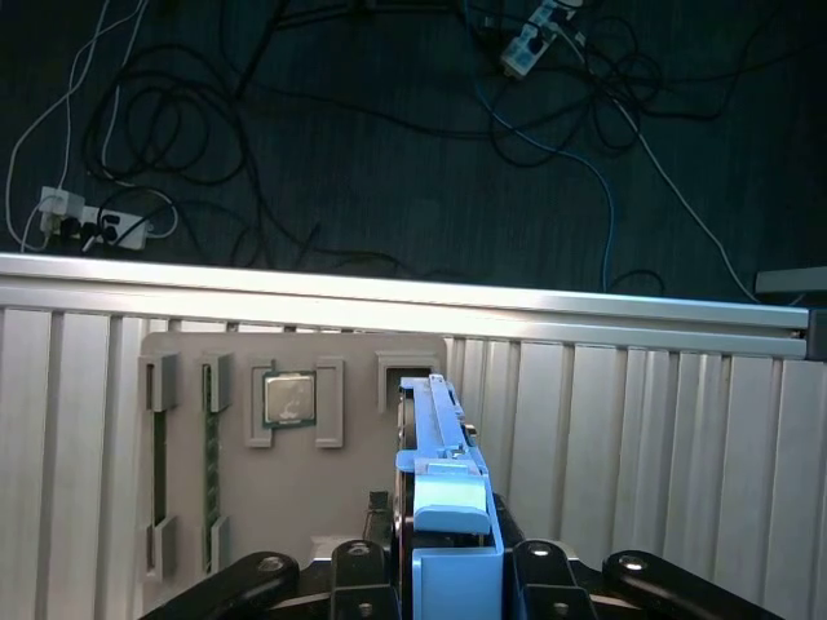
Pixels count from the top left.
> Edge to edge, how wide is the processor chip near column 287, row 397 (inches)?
Roughly 1.4 inches.
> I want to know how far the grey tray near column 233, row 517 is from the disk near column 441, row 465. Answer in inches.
Roughly 10.8 inches.
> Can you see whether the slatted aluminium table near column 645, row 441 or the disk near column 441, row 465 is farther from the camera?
The slatted aluminium table.
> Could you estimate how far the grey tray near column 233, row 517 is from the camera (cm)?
Roughly 34.9 centimetres.
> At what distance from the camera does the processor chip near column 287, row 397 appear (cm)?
Roughly 34.2 centimetres.
